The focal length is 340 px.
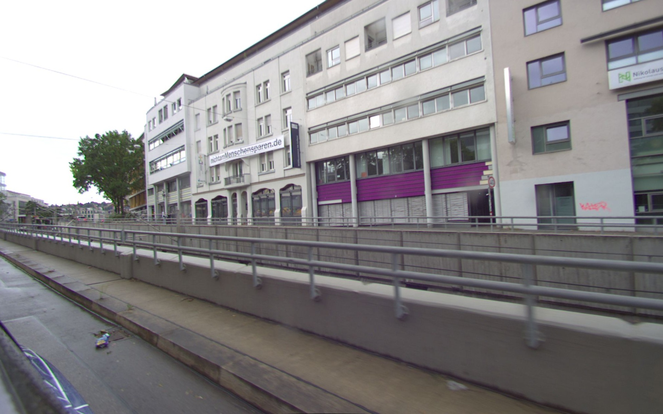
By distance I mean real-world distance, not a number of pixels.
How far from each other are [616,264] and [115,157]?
76.4m

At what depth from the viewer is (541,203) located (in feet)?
65.1

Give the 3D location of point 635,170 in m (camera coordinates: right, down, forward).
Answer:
(15.33, -1.69, 17.08)

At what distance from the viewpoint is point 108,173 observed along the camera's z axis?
64855 mm

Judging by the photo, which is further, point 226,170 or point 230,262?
point 226,170

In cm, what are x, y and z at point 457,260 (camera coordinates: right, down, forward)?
(404, 165, 1060)

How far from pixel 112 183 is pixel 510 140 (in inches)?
2755

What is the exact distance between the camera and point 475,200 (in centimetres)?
2369

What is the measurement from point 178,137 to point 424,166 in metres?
35.1

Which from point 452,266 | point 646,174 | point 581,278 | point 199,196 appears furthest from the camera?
point 199,196

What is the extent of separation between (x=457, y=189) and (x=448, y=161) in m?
2.12

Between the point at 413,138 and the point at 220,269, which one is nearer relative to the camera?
the point at 220,269

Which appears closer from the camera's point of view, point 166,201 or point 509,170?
point 509,170

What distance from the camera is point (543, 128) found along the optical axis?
757 inches

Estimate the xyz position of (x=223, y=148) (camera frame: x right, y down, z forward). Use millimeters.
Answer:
(-11459, -6299, 38594)

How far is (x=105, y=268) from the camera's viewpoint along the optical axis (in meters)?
8.14

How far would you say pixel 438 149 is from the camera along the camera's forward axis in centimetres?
2421

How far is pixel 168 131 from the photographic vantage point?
49.0 m

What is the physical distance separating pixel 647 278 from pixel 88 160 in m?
74.3

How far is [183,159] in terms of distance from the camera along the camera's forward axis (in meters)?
45.4

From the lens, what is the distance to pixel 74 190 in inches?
3038

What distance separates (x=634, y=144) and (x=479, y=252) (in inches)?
526

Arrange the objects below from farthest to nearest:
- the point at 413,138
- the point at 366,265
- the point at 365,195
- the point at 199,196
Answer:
the point at 199,196 > the point at 365,195 > the point at 413,138 > the point at 366,265
